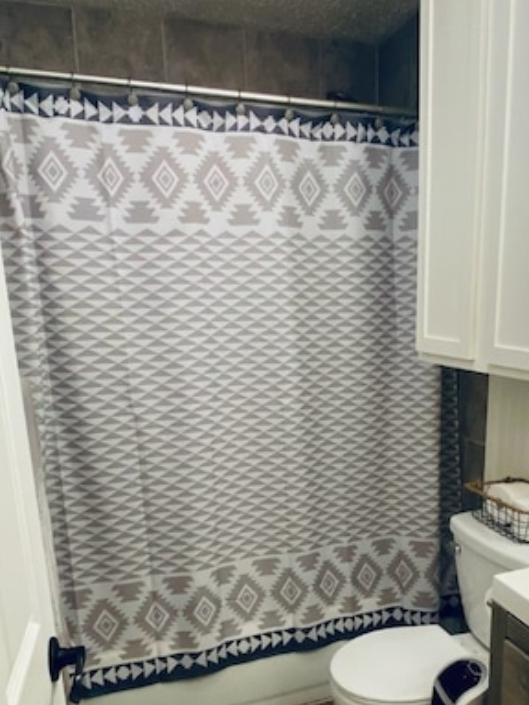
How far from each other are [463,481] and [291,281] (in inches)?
36.3

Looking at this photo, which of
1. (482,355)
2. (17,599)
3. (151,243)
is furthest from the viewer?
(151,243)

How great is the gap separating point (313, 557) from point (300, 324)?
2.63ft

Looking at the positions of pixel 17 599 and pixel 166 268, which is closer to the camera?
pixel 17 599

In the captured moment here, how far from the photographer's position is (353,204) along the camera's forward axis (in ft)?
7.00

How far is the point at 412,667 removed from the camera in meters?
1.59

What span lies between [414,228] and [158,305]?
34.4 inches

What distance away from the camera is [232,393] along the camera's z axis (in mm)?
2057

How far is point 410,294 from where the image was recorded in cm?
217

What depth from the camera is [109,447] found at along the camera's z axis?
77.9 inches

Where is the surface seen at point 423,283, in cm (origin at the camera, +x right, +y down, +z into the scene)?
(45, -18, 178)

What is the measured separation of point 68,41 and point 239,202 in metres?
0.74

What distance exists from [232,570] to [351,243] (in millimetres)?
1144

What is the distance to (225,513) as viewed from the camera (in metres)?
2.07

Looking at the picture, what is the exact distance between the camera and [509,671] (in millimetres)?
1201

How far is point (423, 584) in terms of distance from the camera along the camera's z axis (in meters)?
2.20

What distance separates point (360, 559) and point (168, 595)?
0.68 m

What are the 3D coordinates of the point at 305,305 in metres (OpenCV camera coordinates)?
(0.15, -0.13, 2.11)

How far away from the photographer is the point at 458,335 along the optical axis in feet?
5.32

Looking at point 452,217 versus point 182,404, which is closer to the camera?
point 452,217

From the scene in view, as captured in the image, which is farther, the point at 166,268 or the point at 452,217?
the point at 166,268

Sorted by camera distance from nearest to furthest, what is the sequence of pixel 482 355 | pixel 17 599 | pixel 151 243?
pixel 17 599 < pixel 482 355 < pixel 151 243

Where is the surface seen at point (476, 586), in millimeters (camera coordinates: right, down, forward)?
(586, 646, 1625)
